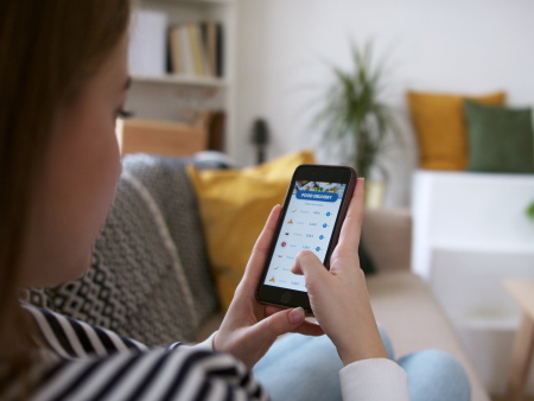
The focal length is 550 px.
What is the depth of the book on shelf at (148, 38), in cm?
258.0
